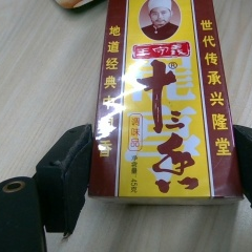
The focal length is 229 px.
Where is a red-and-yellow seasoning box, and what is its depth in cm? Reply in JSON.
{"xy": [163, 99], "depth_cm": 8.8}
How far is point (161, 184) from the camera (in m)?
0.09
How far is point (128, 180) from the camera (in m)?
0.08
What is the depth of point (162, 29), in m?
0.10
